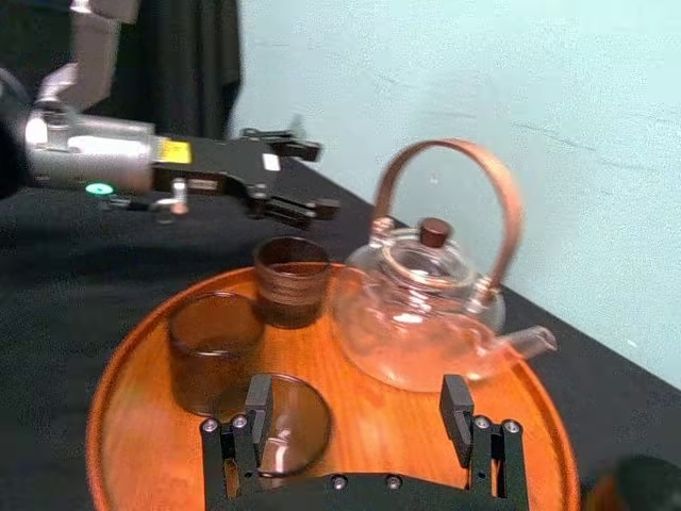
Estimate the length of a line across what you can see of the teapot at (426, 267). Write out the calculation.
True span ≈ 14.7 cm
Opposite edges: (333, 290), (516, 245)
Span in the image = √((516 - 333)² + (290 - 245)²) = 188 px
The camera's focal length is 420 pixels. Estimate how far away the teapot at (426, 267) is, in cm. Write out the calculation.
Depth = focal length × true span / span in the image = 420 × 14.7 / 188 = 32.8 cm
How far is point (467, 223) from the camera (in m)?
0.553
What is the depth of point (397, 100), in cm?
60.9
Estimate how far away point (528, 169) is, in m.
0.476
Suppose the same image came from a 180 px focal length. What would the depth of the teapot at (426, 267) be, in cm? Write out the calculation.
Depth = focal length × true span / span in the image = 180 × 14.7 / 188 = 14.1 cm
